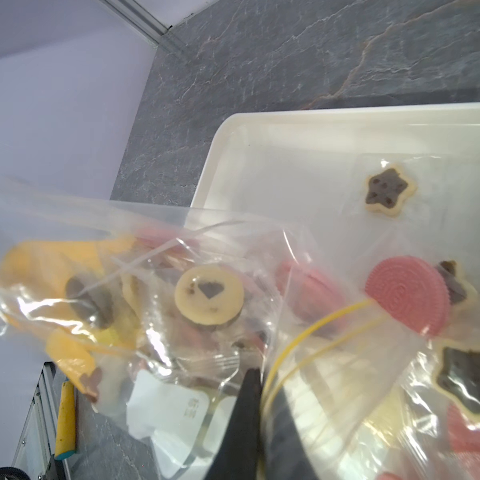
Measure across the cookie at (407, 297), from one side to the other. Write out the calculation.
Actual span ≈ 3.2 cm
Edges: (394, 318), (430, 264)
Span in pixels = √((430 - 394)² + (318 - 264)²) = 65 px
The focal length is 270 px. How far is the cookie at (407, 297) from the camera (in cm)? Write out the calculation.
Distance = focal length · actual span / span in pixels = 270 · 3.2 / 65 = 13.3 cm
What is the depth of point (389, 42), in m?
0.201
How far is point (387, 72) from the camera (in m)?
0.197
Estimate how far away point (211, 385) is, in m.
0.081
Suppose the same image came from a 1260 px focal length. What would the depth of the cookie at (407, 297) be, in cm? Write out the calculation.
Distance = focal length · actual span / span in pixels = 1260 · 3.2 / 65 = 62.0 cm
